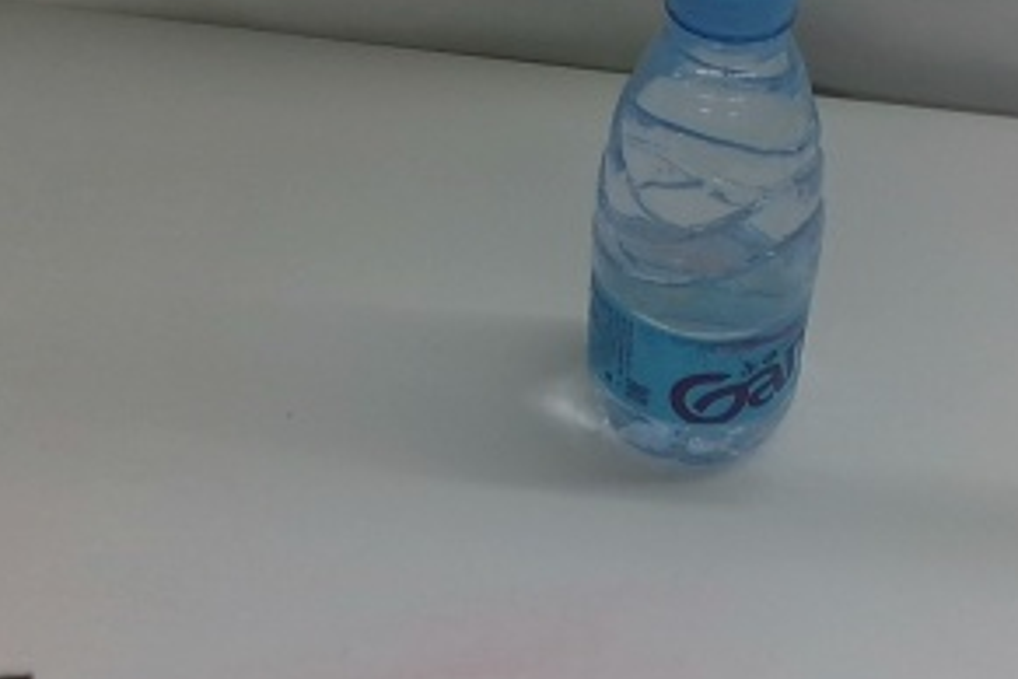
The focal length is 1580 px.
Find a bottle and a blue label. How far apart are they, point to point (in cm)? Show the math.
Bottle: pixel (708, 187), depth ≈ 41.9 cm
Blue label: pixel (694, 379), depth ≈ 45.3 cm
Gap across the image ≈ 5.1 cm
Depth gap = 45.3 - 41.9 = 3.4 cm
Total distance = √(gap across the image² + depth gap²) = √(5.1² + 3.4²) = 6.1 cm
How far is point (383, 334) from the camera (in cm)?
50.8
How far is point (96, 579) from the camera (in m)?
0.436
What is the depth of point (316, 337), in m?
0.505
